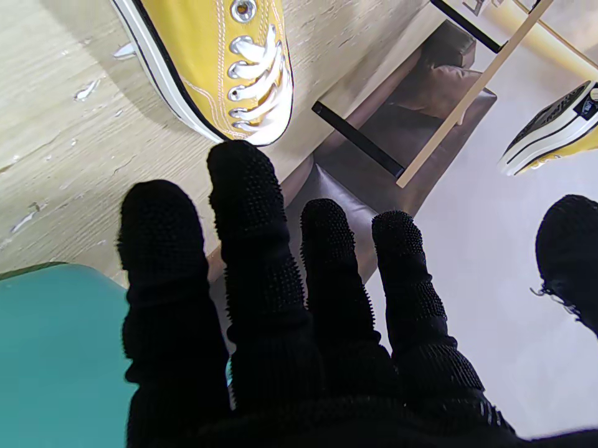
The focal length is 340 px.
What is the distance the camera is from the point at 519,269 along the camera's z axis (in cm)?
54.0

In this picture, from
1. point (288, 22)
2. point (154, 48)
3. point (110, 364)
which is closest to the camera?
point (154, 48)

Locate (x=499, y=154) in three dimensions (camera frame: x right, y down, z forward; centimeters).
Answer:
(39.3, -13.6, 61.8)

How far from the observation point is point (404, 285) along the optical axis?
0.366ft

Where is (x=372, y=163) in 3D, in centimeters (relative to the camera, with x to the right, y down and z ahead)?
(13.9, -11.2, 62.0)

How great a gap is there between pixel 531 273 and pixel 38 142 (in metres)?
0.64

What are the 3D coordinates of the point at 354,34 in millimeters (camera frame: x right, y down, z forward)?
(71, -240, 421)

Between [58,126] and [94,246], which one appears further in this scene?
[94,246]

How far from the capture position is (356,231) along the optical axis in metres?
0.58

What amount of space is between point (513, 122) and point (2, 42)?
30.19 inches

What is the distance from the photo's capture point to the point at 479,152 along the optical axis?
0.62 metres

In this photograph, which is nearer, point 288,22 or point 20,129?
point 20,129

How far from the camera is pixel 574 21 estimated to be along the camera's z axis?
2.393 ft

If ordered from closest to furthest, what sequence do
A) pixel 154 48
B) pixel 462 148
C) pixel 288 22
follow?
1. pixel 154 48
2. pixel 288 22
3. pixel 462 148

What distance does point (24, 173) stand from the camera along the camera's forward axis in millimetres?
195

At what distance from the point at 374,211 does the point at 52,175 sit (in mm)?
468

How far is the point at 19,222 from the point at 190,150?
0.428ft

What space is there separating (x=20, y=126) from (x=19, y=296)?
107 mm

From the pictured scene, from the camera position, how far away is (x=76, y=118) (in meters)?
0.20

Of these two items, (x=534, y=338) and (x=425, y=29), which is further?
(x=425, y=29)

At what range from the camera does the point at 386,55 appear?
599 mm

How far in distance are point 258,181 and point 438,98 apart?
0.71 metres

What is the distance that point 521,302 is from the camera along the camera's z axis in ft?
1.71
